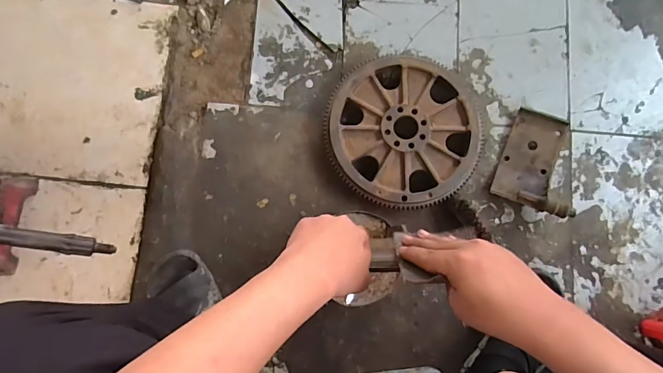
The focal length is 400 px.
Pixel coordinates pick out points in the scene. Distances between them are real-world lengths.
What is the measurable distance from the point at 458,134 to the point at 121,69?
27.22 inches

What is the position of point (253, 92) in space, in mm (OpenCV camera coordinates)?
(-156, -191, 838)

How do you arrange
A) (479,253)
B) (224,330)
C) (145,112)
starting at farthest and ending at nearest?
(145,112), (479,253), (224,330)

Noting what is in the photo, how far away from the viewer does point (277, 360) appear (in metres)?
0.782

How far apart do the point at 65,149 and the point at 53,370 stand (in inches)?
24.52

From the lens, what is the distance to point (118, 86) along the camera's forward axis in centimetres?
84.1

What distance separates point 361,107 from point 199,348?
1.930 ft

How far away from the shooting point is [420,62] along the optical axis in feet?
2.639

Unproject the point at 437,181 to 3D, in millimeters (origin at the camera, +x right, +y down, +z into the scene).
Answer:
(207, -10, 780)

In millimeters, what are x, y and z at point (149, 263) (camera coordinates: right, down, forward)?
(-342, 145, 784)

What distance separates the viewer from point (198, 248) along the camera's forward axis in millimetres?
791

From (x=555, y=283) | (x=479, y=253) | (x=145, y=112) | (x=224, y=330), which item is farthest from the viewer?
(x=145, y=112)

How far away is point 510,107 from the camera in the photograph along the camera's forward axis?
0.834m

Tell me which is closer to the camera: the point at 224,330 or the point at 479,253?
the point at 224,330

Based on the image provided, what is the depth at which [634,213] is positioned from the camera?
803mm

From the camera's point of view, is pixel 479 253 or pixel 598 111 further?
pixel 598 111

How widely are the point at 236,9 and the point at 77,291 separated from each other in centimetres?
64.2

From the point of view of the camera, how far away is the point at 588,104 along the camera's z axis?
0.832 meters

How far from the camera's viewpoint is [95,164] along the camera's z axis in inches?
32.67

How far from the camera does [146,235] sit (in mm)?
805

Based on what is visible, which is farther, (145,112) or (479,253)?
(145,112)

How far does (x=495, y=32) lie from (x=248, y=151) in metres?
0.584

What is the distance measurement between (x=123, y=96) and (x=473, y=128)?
2.312ft
